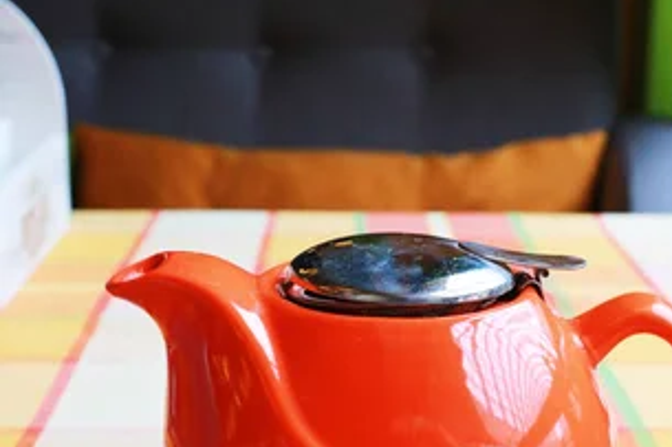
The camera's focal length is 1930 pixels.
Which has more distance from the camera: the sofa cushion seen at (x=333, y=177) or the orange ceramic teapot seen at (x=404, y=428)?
sofa cushion
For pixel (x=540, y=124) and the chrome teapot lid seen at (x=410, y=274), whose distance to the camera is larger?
pixel (x=540, y=124)
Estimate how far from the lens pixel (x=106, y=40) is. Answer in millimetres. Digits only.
2009
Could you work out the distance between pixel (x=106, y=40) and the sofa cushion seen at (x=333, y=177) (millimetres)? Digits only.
345
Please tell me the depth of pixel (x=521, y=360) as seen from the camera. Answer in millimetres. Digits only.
661
